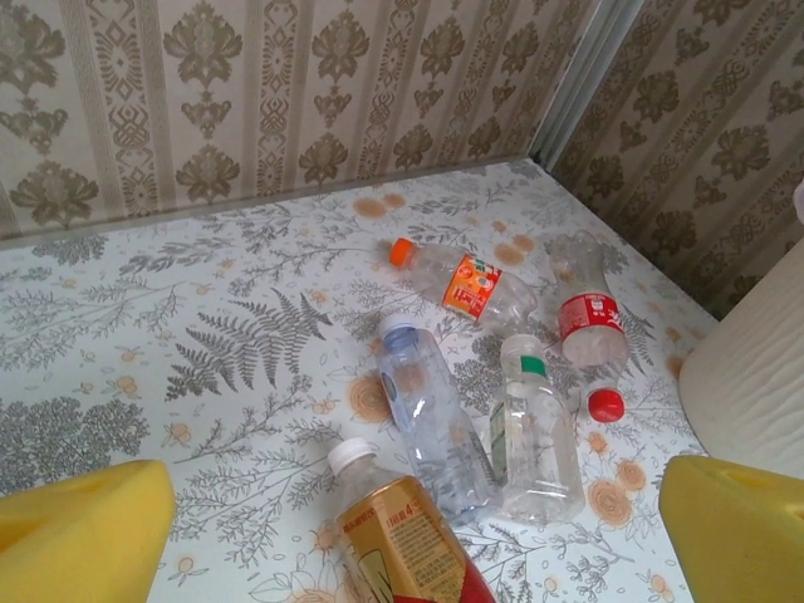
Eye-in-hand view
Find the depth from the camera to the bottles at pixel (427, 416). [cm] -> That's 38.0 cm.
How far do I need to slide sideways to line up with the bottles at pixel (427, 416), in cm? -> 1.4 cm right.
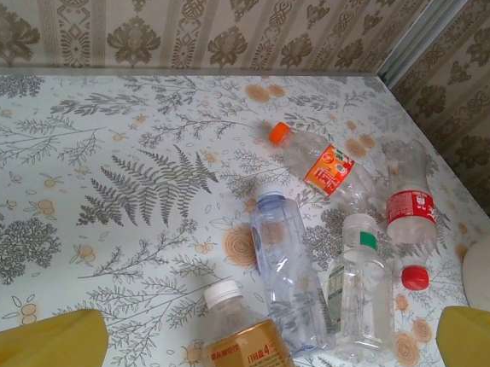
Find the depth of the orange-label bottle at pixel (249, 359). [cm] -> That's 24.4 cm.
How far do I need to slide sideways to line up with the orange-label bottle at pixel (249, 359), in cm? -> 1.3 cm left.
